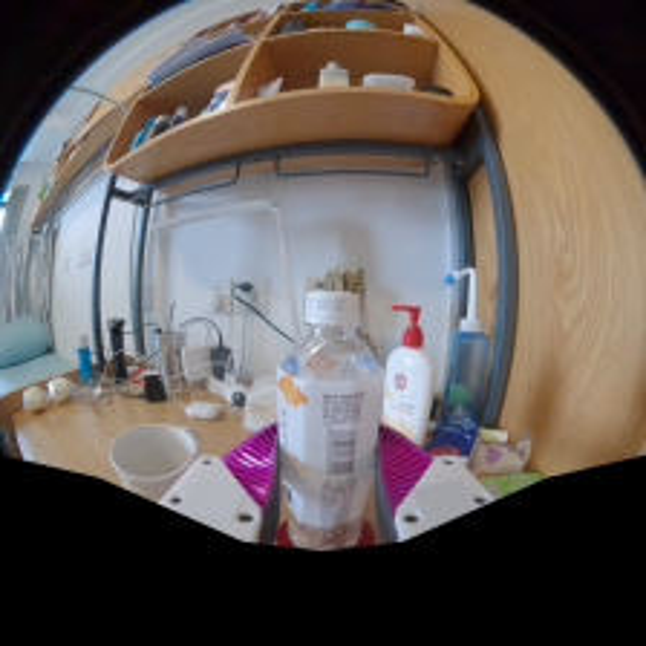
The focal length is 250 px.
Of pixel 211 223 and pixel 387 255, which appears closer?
pixel 387 255

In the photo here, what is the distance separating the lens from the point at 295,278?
541 mm

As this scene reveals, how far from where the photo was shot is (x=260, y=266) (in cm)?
55.0

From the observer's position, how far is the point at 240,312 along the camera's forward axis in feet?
1.850

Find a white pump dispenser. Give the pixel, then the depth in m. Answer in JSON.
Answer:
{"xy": [410, 376], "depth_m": 0.289}

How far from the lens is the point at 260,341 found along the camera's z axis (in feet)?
1.849

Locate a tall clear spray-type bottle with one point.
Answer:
(465, 347)

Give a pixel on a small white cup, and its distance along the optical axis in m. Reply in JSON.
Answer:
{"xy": [151, 454], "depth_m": 0.175}

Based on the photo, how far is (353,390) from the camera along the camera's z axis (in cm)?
9.9

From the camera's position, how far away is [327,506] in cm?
10.5

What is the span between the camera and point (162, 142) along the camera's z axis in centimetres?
29.8

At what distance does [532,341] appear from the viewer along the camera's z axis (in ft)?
0.816

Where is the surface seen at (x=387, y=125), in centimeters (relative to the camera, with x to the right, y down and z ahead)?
(10.8, -33.6, 32.2)

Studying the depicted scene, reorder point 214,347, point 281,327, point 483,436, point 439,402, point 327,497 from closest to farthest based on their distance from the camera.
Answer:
point 327,497 → point 483,436 → point 439,402 → point 214,347 → point 281,327

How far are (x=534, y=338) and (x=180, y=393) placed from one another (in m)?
0.628

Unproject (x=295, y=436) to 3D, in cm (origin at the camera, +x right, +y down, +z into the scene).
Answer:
(-1.3, 5.1, 10.4)

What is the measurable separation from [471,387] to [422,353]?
0.497ft

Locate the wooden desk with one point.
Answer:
[73,434]

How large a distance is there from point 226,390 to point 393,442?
1.323 feet

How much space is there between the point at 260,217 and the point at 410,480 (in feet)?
1.905

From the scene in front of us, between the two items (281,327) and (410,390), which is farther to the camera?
(281,327)
